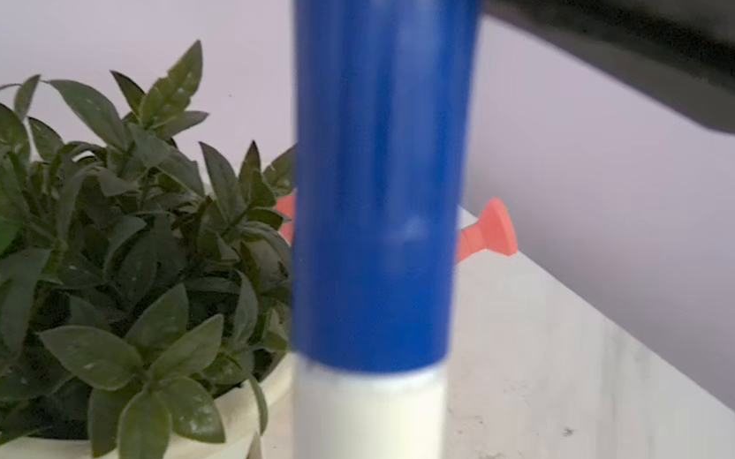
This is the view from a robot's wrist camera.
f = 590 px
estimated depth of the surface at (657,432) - 48.4 cm
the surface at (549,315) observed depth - 58.3 cm
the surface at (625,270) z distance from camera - 65.4 cm
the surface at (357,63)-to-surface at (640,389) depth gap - 48.4 cm
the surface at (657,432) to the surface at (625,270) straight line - 20.9 cm
